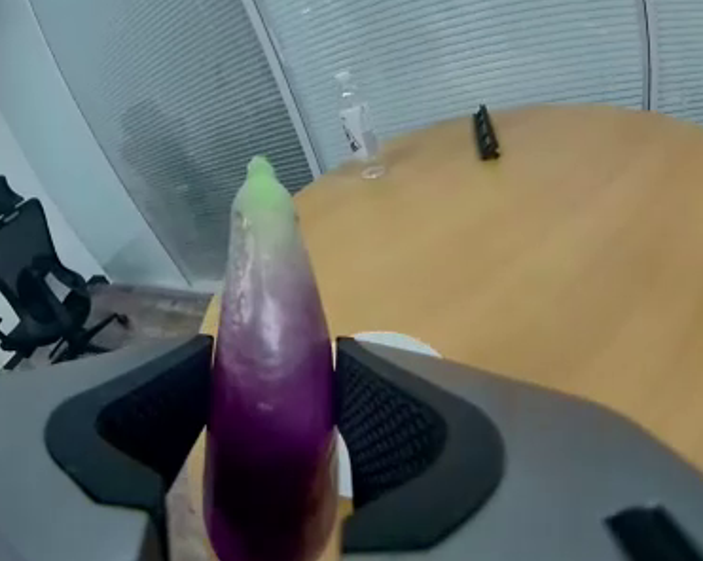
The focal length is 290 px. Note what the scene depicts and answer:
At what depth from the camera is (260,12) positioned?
0.55 m

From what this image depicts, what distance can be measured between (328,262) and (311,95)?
0.61 metres

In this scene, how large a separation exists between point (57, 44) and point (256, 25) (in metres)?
1.15

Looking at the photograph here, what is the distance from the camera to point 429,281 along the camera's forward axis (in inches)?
14.29

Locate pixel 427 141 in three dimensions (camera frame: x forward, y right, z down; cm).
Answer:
(66.3, 20.2, -33.1)

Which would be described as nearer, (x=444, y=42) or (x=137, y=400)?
(x=137, y=400)

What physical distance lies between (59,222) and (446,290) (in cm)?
276.1

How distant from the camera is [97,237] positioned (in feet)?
5.33

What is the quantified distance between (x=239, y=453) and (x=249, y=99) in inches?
39.12

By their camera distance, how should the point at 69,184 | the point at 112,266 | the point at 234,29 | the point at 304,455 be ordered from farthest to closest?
the point at 112,266 > the point at 69,184 > the point at 234,29 > the point at 304,455

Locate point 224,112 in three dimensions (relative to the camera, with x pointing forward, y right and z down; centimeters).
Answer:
(82.1, -43.5, -58.5)

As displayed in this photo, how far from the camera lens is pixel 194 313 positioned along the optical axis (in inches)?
62.91

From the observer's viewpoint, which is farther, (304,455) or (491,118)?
(491,118)

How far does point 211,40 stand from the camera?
2.054ft

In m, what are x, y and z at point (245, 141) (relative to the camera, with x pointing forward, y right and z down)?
(0.899, -0.374, -0.499)

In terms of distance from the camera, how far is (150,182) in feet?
3.69

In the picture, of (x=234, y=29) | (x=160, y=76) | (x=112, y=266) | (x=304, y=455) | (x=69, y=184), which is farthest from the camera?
(x=112, y=266)

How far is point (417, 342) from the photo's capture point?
0.30 metres

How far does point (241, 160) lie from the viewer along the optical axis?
96.2 centimetres

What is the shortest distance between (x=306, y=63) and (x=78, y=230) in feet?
7.57

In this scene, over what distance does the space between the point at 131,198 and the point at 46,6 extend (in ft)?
3.73

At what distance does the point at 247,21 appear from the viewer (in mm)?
584

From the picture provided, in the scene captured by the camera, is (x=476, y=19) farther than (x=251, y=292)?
Yes
